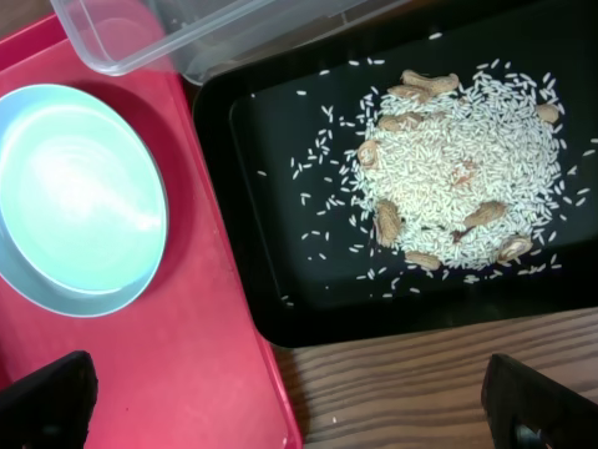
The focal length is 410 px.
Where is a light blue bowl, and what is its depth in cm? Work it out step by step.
Pixel: (64, 192)
Opposite edges: (3, 96), (127, 304)
Size in pixels = √((127 - 3)² + (304 - 96)²) = 242 px
True size ≈ 18.5 cm
Distance = focal length × true size / size in pixels = 410 × 18.5 / 242 = 31.3 cm
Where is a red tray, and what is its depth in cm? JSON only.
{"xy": [191, 388], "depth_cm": 35.3}
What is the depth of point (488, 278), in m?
0.28
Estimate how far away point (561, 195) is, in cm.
25.4
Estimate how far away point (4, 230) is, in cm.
35.1
